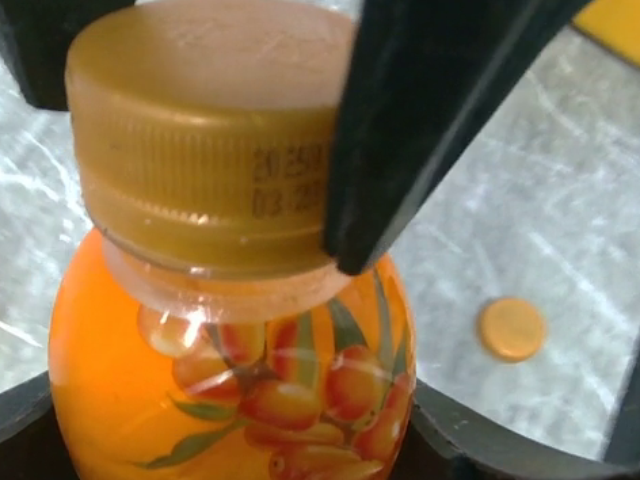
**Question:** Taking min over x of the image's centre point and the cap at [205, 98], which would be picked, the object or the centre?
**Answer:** the object

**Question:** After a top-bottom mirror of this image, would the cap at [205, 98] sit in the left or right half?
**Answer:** left

